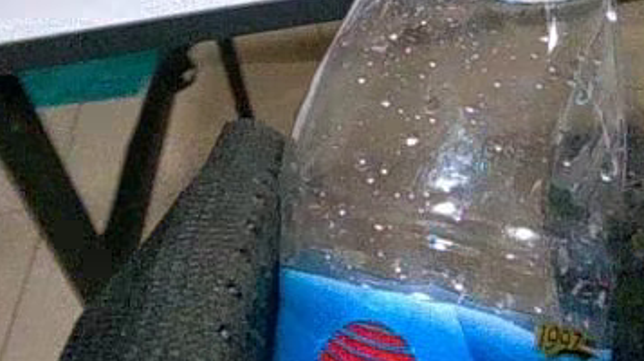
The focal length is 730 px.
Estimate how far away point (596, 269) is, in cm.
7.1
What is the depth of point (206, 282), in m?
0.064
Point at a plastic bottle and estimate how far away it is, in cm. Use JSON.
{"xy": [453, 215], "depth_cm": 6.9}
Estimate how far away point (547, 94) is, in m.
0.076
